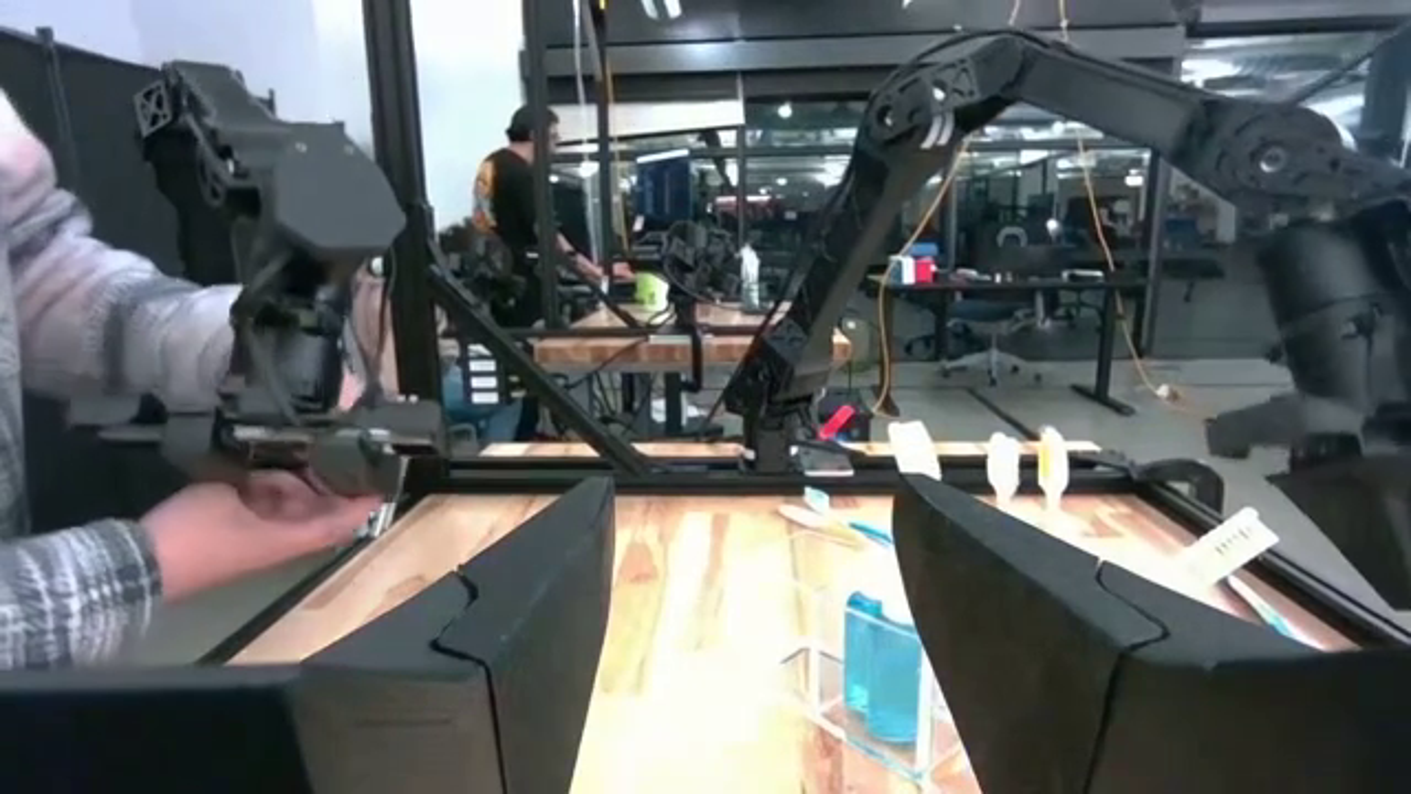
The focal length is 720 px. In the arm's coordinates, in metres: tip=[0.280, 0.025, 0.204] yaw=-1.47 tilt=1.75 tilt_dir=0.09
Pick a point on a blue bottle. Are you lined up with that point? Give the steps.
Blue bottle: at (865, 607)
Spot straight below the gripper: below the image
Gap right in the image ≈ 0.071 m
Gap up in the image ≈ 0.253 m
Image right, in the arm's axes = (cos(yaw), sin(yaw)) = (cos(-1.47), sin(-1.47)) = (0.101, -0.995)
Image up, in the arm's axes = (-sin(yaw), cos(yaw)) = (0.995, 0.101)
Move = gap right × image right + gap up × image up = 0.071 × (0.101, -0.995) + 0.253 × (0.995, 0.101) = (0.259, -0.045) m
New position = tip + move = (0.280, 0.025) + (0.259, -0.045) = (0.539, -0.020) m
Length of the move = √(0.259² + (-0.045)²) = 0.263 m
Lined up (within 0.02 m)? 0.263 ≥ 0.02, so no
